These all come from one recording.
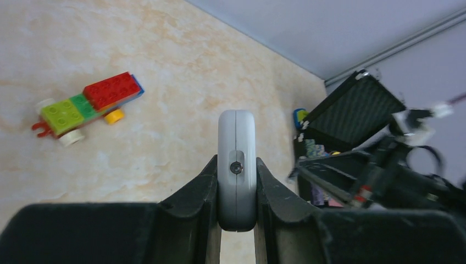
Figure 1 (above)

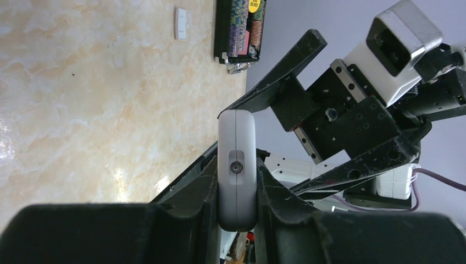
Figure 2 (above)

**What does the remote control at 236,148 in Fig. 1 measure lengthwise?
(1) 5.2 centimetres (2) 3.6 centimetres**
1

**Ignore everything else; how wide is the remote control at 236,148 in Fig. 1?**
1.7 centimetres

